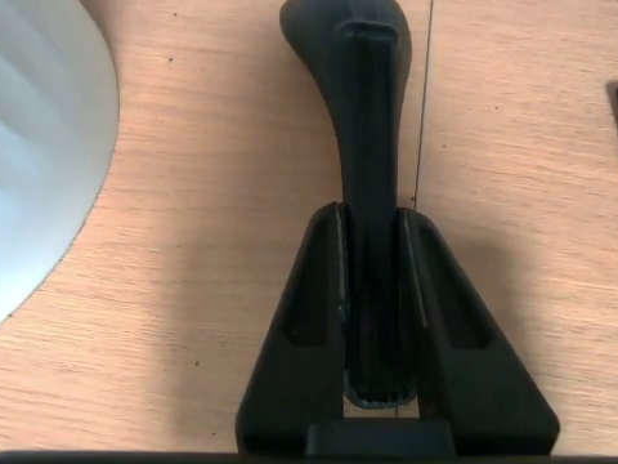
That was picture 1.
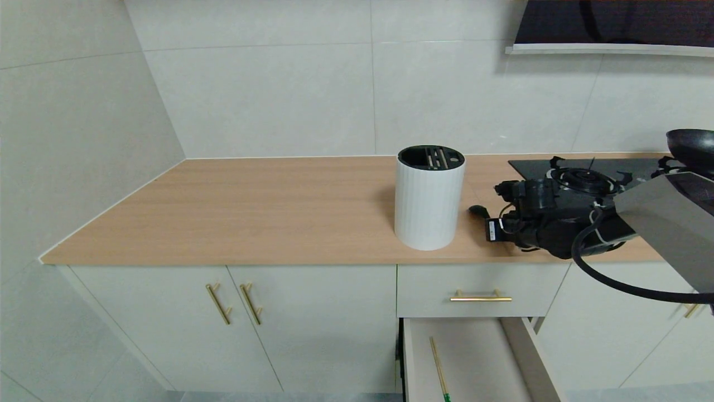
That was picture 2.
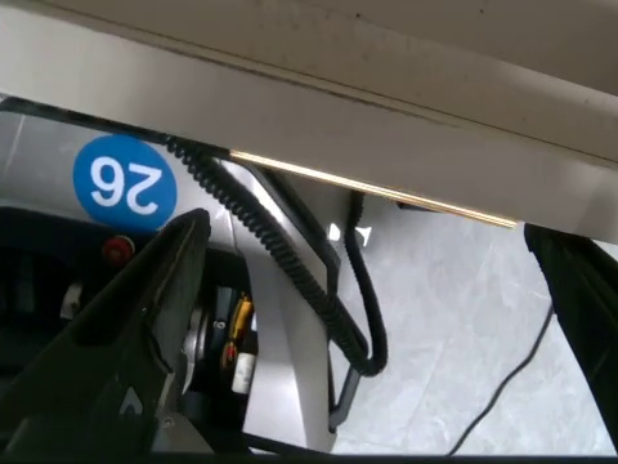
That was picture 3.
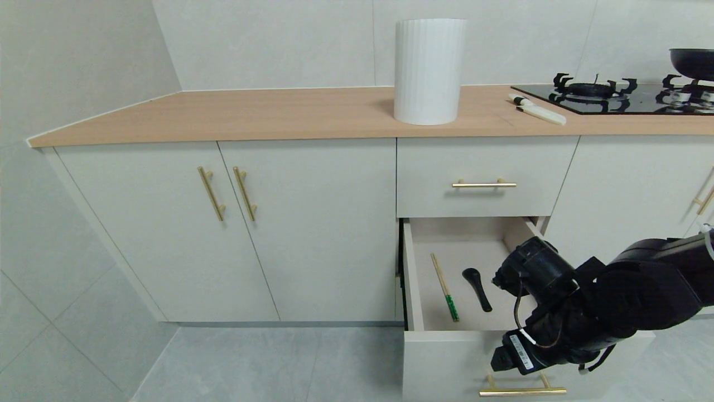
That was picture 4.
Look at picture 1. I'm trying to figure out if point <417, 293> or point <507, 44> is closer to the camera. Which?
point <417, 293>
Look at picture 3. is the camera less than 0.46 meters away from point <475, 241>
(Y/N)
N.
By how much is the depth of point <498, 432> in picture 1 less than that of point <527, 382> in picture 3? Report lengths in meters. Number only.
0.751
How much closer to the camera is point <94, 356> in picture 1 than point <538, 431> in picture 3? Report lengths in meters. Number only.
0.746
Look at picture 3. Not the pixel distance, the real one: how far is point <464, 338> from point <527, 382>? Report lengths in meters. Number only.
0.188
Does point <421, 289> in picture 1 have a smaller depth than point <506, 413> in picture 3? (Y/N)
Y.
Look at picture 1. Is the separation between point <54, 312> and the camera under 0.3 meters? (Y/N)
Y.
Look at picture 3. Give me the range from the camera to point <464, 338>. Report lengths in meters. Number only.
0.765
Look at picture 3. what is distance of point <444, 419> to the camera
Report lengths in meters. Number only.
0.879
